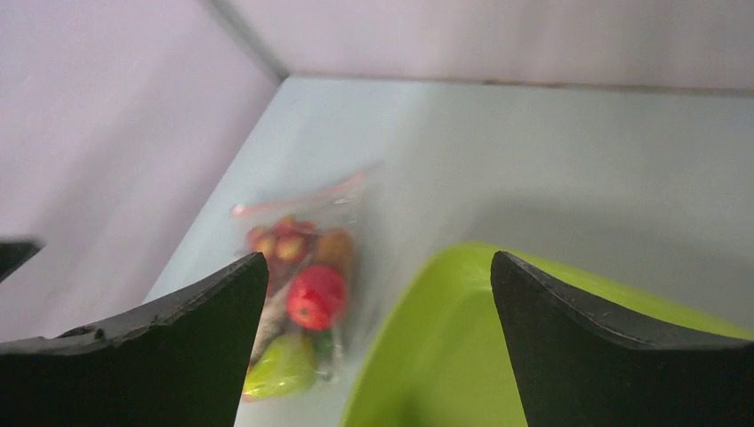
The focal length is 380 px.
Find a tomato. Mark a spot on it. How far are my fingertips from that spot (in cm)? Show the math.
Where the fingertips would meet: pixel (378, 259), depth ≈ 14.9 cm
Tomato: pixel (315, 302), depth ≈ 45.2 cm
Ahead = object depth - fingertip depth = 45.2 - 14.9 = 30.3 cm
Right of the fingertips ≈ -7.6 cm
Down from the fingertips ≈ 8.6 cm
Straight-line distance = √(ahead² + right² + down²) = √(30.3² + (-7.6)² + 8.6²) = 32.4 cm
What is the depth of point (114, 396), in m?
0.064
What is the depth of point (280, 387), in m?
0.441
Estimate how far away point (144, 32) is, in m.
0.681
